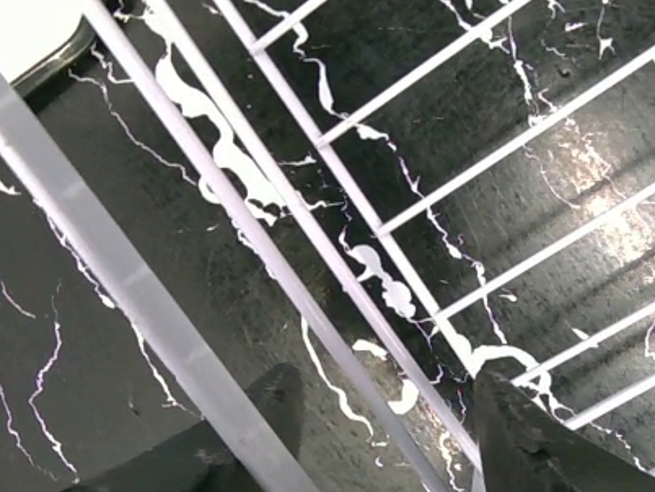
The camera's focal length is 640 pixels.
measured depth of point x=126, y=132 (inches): 8.2
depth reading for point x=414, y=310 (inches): 7.9
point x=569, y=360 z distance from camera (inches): 7.7
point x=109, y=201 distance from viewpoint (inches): 8.3
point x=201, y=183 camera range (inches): 8.1
